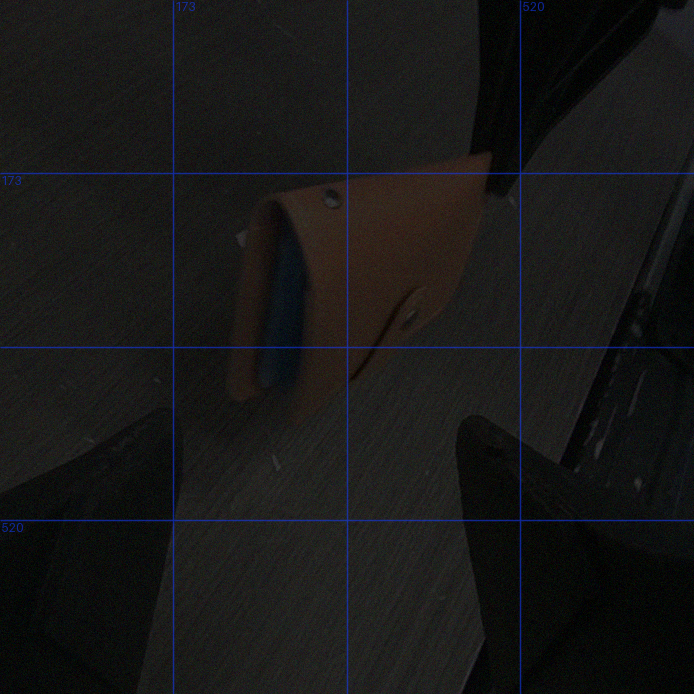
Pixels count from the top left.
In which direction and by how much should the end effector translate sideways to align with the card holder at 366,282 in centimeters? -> right: 1.4 cm
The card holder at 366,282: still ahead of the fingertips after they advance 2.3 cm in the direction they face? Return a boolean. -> true
